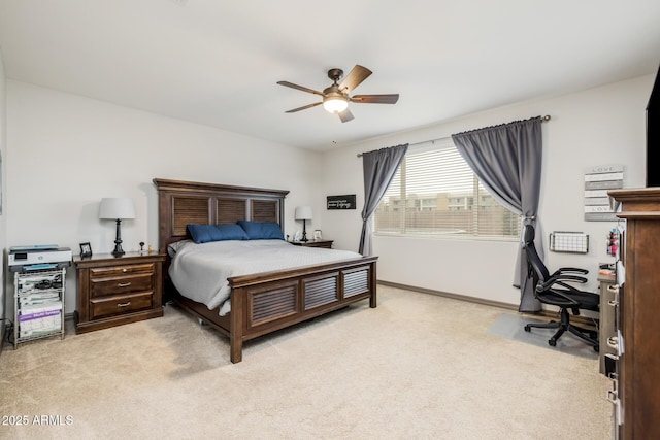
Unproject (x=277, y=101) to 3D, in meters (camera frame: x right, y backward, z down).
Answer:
(-0.65, -3.72, -1.47)

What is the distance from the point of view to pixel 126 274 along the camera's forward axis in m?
3.36

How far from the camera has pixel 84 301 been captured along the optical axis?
3.10 metres

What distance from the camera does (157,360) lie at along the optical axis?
8.32ft

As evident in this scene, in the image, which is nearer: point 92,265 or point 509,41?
point 509,41

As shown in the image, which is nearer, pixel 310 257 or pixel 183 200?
pixel 310 257

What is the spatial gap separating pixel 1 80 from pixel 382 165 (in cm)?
468

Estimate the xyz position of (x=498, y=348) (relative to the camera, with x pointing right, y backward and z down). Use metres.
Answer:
(1.56, -2.78, 1.20)

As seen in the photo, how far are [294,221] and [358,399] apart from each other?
4279mm

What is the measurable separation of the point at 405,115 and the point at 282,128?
6.33 feet

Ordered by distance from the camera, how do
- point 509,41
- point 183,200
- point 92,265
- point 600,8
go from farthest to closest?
point 183,200, point 92,265, point 509,41, point 600,8

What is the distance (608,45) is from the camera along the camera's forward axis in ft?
8.32

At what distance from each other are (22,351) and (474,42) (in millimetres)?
4747

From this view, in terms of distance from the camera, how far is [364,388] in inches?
84.1

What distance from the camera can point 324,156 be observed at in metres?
6.46

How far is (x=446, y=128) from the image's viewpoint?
4527 millimetres

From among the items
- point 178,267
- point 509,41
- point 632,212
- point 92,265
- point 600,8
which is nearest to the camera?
point 632,212

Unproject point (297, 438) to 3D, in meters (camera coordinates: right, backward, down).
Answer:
(-0.18, -1.67, 1.22)

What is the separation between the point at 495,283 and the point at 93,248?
5.21 metres

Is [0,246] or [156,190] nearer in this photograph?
[0,246]

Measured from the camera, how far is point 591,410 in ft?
6.20

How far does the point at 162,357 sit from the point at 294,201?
12.6 ft

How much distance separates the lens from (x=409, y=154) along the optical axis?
5.02 metres
